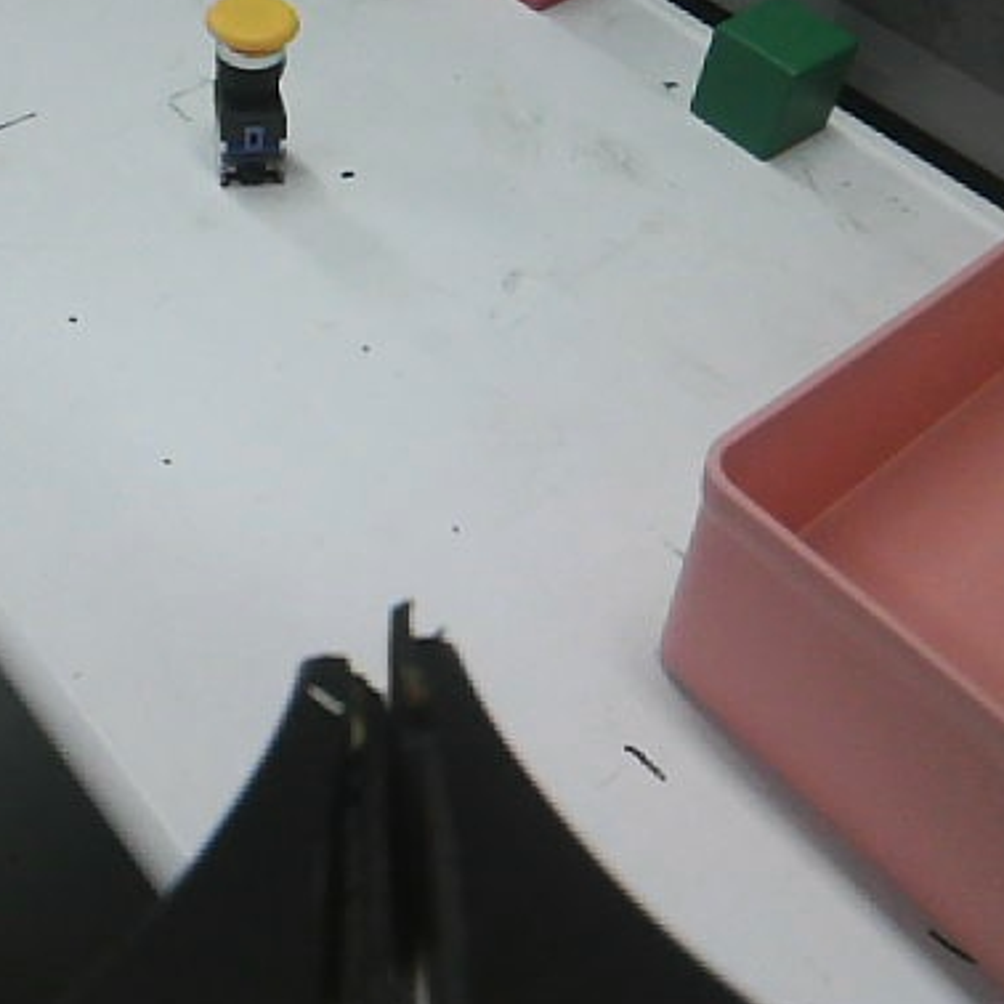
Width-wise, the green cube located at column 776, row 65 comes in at 0.066 m.
